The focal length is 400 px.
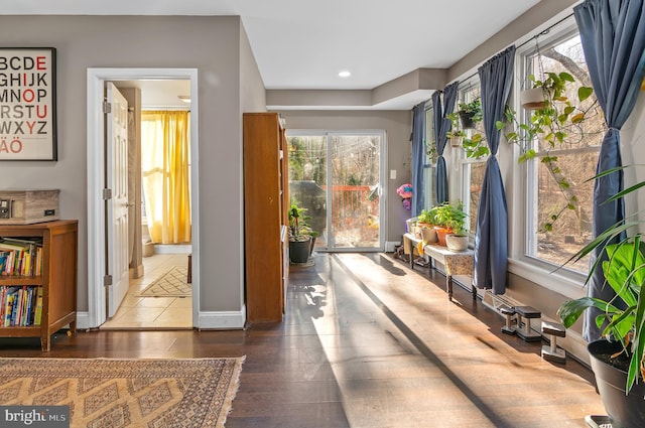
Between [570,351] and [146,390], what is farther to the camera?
[570,351]

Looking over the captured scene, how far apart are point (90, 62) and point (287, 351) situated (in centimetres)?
269

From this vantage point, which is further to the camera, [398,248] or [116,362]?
[398,248]

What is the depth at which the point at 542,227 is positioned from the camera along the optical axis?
3.21 m

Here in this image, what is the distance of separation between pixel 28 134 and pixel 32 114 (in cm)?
16

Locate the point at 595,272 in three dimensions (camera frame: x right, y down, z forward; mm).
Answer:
(1547, 332, 2266)

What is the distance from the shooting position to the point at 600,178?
7.58 ft

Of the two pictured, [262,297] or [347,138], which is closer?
[262,297]

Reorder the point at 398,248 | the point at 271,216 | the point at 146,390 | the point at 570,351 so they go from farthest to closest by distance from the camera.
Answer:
1. the point at 398,248
2. the point at 271,216
3. the point at 570,351
4. the point at 146,390

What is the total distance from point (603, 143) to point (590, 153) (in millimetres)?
400

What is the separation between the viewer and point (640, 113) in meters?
2.20

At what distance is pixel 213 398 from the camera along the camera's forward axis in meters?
2.12

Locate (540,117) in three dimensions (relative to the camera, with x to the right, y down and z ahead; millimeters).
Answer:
(1644, -729, 3008)

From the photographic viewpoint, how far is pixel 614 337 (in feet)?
6.72

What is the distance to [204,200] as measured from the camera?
3.17 meters

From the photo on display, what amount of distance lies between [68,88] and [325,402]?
3016 millimetres

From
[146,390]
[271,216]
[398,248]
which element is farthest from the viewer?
[398,248]

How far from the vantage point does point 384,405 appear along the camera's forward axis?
2066mm

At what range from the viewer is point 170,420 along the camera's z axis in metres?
1.92

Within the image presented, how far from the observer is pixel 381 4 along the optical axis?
3.15 meters

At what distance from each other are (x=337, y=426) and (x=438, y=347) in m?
1.17

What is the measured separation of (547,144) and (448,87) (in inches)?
78.1

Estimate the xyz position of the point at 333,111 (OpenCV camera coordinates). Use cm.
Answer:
(17, -167, 647)
